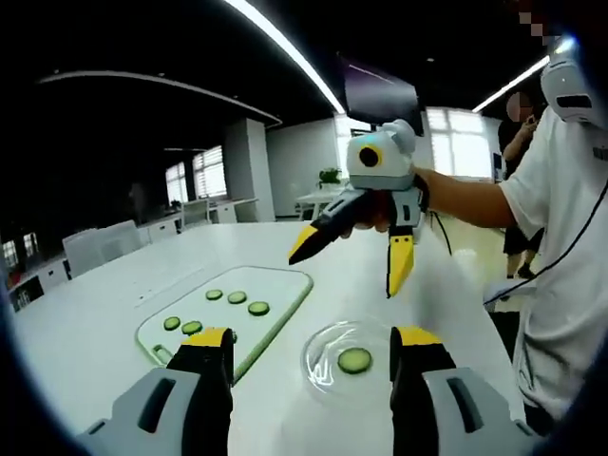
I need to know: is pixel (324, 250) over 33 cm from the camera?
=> Yes
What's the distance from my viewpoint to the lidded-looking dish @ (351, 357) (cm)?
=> 16.2
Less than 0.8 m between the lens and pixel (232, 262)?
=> Yes
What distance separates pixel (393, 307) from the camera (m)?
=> 0.240
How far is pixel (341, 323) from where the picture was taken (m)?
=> 0.226
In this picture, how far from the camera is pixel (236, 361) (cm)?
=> 16.5
